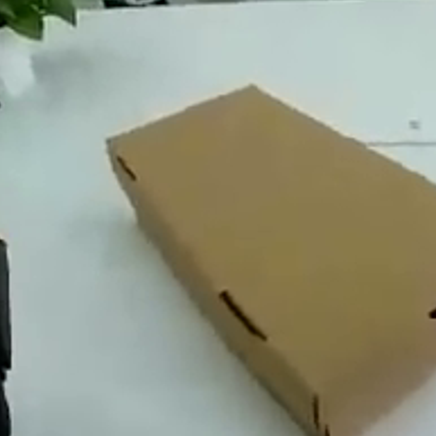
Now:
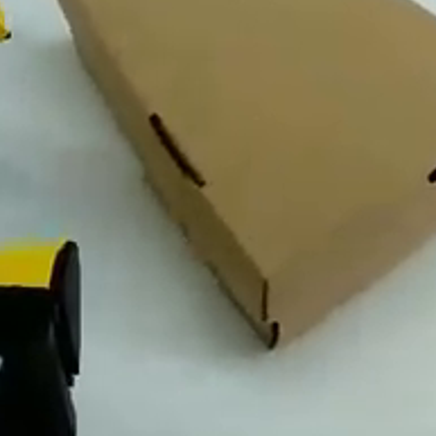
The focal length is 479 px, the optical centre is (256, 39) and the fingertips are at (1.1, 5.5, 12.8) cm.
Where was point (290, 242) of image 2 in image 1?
[333, 369]
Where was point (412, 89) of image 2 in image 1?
[416, 249]
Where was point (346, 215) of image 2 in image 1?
[370, 347]
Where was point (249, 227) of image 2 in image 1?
[300, 356]
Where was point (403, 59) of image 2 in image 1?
[409, 226]
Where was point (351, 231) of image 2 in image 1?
[375, 358]
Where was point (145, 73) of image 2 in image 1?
[212, 258]
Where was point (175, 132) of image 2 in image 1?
[241, 303]
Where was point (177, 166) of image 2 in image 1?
[244, 326]
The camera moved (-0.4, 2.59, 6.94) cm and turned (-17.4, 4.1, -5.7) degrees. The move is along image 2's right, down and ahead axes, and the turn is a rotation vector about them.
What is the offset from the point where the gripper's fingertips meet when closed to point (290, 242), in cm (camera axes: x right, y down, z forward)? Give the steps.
In image 1: (333, 369)
Lens distortion: too large to triangulate
Depth ≈ 13.7 cm
Right of the camera ≈ 1.0 cm
Down from the camera ≈ 6.2 cm
Offset = (right, down, depth) - fingertips = (1.0, 6.2, 13.7) - (1.1, 5.5, 12.8) = (-0.1, 0.7, 0.9) cm
Between the fingers? maybe
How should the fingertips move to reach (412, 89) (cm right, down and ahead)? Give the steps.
In image 1: (416, 249)
Lens distortion: too large to triangulate
Depth ≈ 19.4 cm
Right of the camera ≈ 6.6 cm
Down from the camera ≈ 2.1 cm
Offset = (right, down, depth) - fingertips = (6.6, 2.1, 19.4) - (1.1, 5.5, 12.8) = (5.5, -3.4, 6.6) cm
Between the fingers? no
